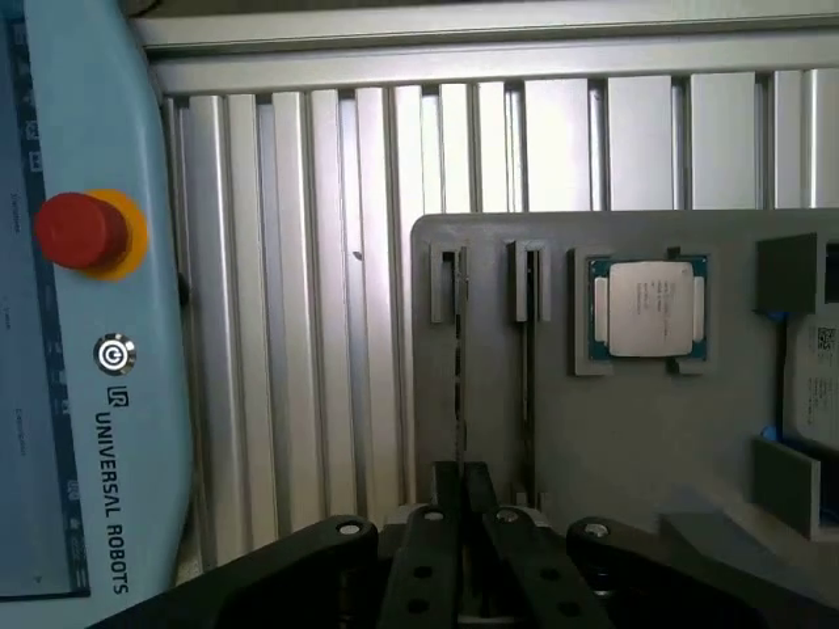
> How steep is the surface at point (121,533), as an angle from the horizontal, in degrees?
3 degrees
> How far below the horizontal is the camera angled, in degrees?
88 degrees
